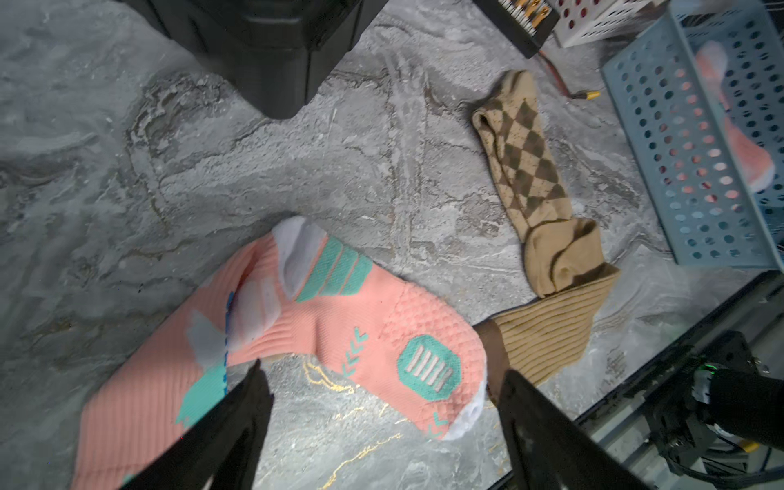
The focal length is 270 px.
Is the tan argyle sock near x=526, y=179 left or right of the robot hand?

right

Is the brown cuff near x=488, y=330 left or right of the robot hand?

right

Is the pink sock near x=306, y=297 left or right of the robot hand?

left

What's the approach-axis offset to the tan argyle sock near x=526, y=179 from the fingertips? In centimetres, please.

21.8

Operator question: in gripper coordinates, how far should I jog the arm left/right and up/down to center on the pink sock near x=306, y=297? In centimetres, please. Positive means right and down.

(-5.8, 4.2)

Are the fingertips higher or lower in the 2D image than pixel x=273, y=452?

higher

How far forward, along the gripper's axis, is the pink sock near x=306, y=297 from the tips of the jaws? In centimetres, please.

9.6

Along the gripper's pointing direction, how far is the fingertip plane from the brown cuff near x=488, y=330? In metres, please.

0.123

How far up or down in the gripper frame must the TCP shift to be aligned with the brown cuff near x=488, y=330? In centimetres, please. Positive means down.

10.1

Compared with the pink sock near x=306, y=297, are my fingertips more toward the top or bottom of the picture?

bottom

